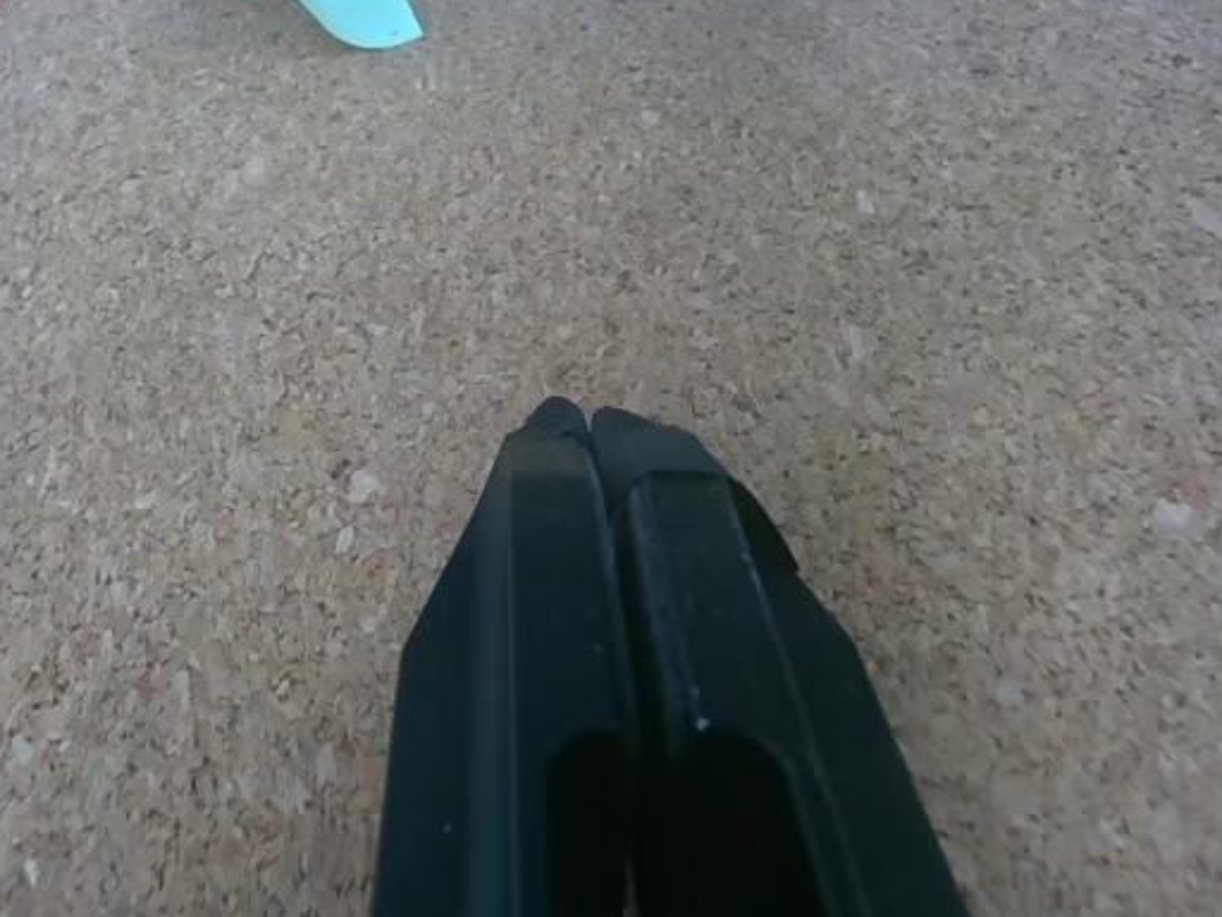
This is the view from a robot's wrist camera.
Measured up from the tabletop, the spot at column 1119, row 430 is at 0 mm.
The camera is 89 mm above the tabletop.
